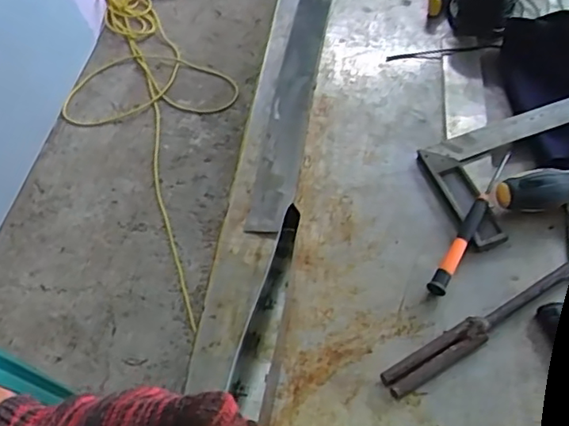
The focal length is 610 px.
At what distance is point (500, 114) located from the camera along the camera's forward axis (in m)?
0.575

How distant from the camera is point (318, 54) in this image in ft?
2.039

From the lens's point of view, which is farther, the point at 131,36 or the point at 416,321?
the point at 131,36

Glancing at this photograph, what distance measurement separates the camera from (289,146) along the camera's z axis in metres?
0.568

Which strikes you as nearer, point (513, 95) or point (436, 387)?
point (436, 387)

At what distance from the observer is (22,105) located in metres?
1.509

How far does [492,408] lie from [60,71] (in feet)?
4.794

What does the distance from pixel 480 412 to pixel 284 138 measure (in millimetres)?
292

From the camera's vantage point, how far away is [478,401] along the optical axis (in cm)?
42.2

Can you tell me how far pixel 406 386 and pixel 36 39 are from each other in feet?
5.023

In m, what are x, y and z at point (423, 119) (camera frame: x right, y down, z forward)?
(0.134, -0.090, 0.585)

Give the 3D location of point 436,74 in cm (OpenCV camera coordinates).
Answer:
(15.5, -14.1, 61.8)

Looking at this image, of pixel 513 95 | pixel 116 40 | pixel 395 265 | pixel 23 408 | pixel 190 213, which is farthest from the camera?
pixel 116 40

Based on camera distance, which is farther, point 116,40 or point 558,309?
point 116,40

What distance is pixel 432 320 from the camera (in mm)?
458

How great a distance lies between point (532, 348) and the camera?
17.43 inches

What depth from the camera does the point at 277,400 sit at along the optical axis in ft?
1.408

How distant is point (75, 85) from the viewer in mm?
1738

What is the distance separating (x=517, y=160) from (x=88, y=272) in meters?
1.094

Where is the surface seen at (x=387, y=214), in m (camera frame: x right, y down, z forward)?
(0.089, 0.002, 0.520)

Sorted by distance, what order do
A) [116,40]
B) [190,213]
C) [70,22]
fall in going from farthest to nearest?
[116,40], [70,22], [190,213]

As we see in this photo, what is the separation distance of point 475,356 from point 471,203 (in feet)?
0.443

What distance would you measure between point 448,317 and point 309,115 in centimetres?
24.1
